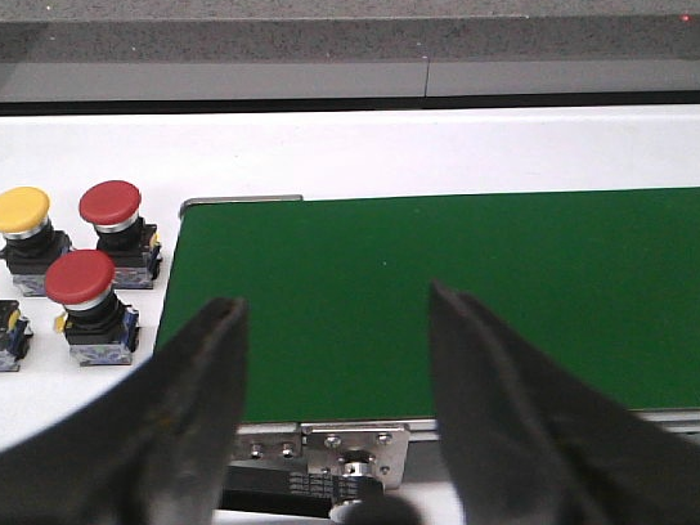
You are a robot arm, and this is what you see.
Looking at the gripper camera image, is the red button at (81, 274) narrower than 3.1 in? Format: JSON -> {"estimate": true}
Holding the camera still, in which sideways direction must the red button be moved to be centred in the image? Format: JSON -> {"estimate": "right"}
